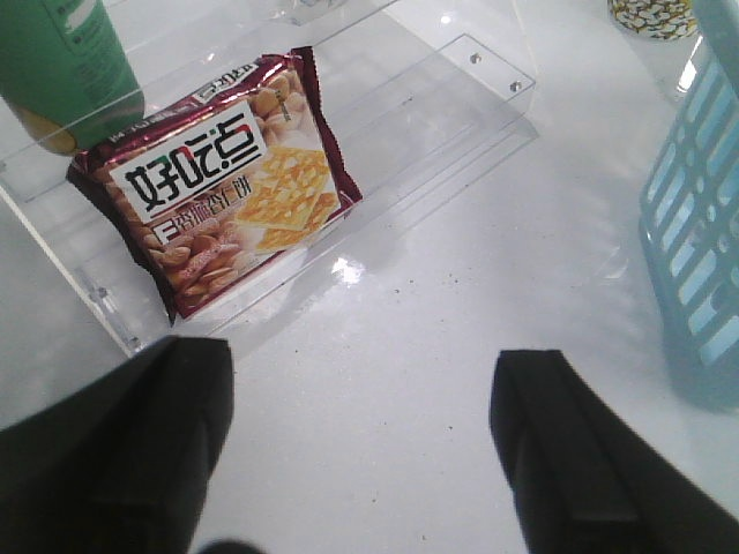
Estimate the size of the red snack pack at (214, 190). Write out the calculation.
Actual size ≈ 13.5 cm
Opposite edges: (125, 239), (328, 129)
Size in the image = √((328 - 125)² + (239 - 129)²) = 231 px
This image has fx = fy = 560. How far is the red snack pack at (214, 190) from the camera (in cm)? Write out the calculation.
Depth = focal length · actual size / size in the image = 560 · 13.5 / 231 = 32.7 cm
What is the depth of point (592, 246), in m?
0.398
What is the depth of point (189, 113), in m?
0.297
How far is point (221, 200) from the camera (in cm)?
32.2
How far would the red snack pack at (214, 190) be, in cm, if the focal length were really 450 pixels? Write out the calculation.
Depth = focal length · actual size / size in the image = 450 · 13.5 / 231 = 26.3 cm
